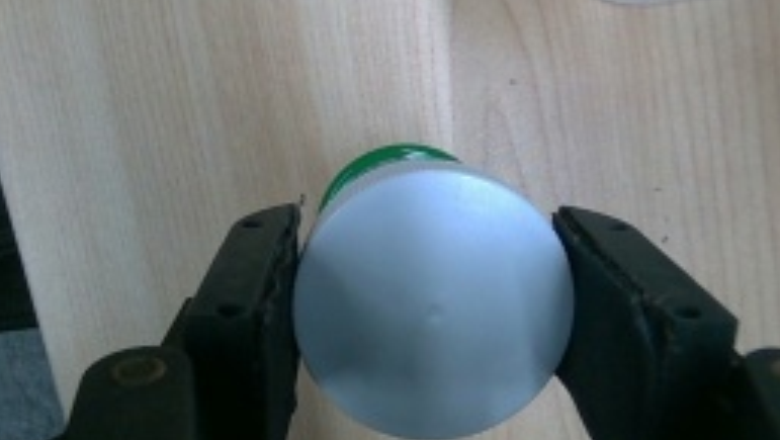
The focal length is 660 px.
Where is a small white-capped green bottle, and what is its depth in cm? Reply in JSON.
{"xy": [432, 301], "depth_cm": 8.9}
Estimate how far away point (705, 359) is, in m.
0.071
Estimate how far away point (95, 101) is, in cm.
17.5
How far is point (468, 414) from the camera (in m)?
0.092
